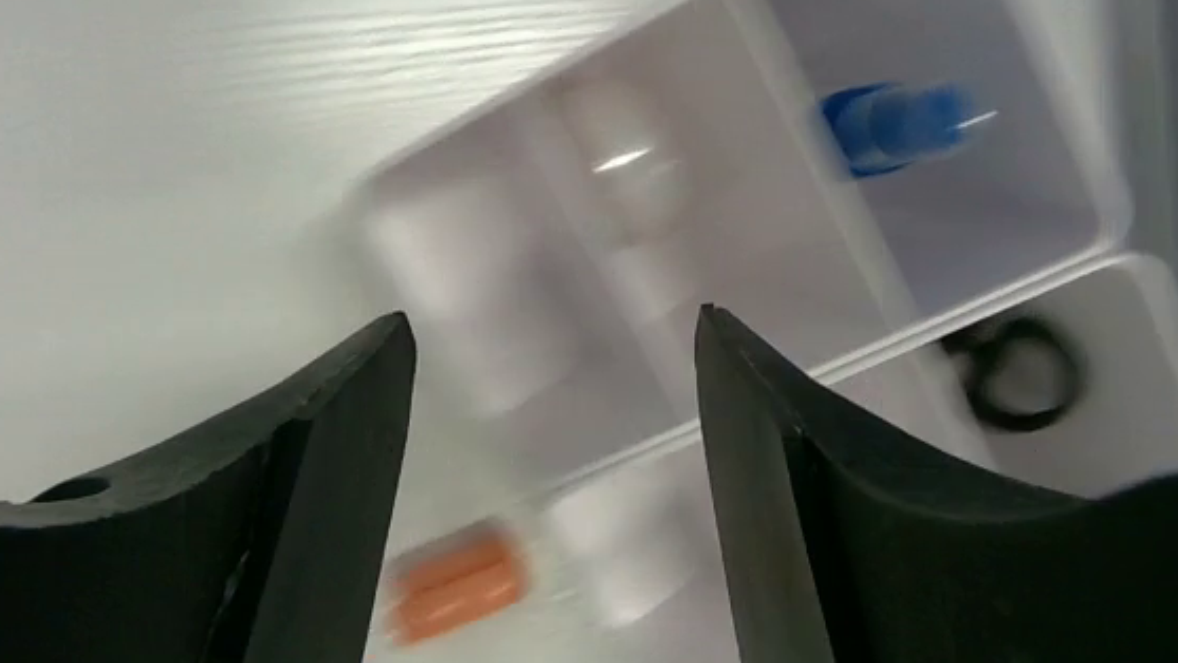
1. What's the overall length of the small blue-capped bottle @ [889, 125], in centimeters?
3.3
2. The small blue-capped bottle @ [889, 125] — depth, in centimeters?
19.3
